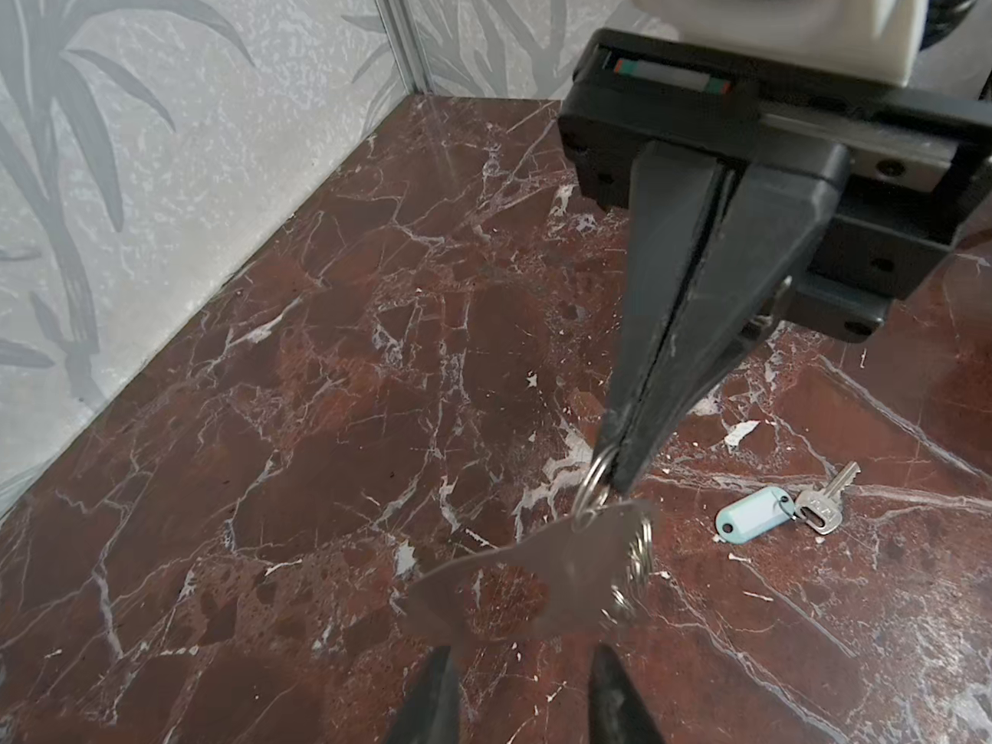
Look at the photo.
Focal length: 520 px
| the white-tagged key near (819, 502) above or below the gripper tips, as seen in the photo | above |
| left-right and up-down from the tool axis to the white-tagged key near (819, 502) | right 18.5 centimetres / down 11.7 centimetres |
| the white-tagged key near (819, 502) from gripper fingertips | 28.9 centimetres |
